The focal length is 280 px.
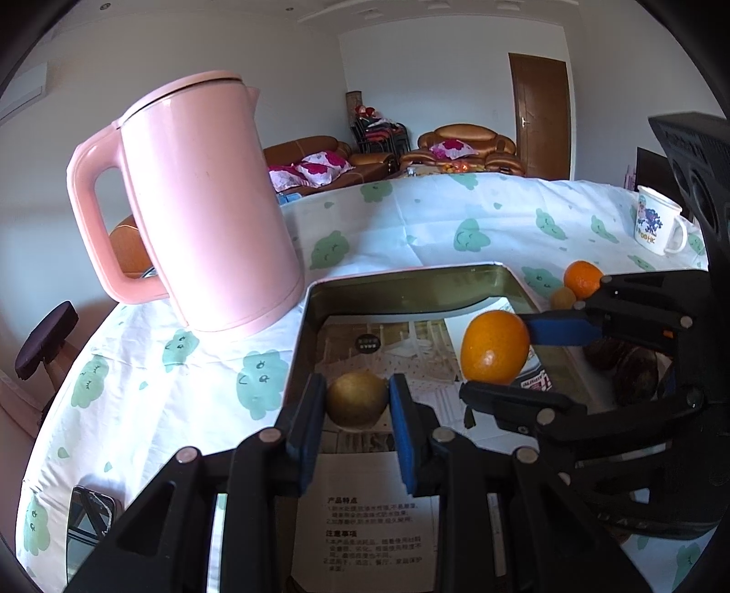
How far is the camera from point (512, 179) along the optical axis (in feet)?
1.129

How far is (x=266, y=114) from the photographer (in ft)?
7.923

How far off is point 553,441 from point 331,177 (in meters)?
2.752

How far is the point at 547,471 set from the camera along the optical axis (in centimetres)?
5.4

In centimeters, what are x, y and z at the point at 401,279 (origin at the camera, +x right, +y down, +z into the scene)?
(3.2, -2.4, 20.0)

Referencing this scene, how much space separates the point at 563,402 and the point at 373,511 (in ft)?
0.328

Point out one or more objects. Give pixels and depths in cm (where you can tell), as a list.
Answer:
- white printed mug (657, 226)
- metal tray (402, 284): 20.3 cm
- tall pink kettle (201, 205): 17.4 cm
- small brownish-green kiwi (357, 399): 10.5 cm
- phone (89, 525)

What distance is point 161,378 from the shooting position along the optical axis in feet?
0.668

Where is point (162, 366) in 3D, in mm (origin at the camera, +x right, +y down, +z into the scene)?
(-186, 51, 216)

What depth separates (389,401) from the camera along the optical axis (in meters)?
0.111

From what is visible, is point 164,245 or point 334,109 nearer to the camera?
point 164,245

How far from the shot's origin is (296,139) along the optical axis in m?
2.721

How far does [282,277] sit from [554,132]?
4.495 metres

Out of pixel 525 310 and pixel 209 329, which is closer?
pixel 525 310

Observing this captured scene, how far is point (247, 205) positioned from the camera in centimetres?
20.0

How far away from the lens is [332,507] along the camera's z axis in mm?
116

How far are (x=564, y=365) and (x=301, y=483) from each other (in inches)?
5.47

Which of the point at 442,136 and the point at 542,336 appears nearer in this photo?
the point at 542,336
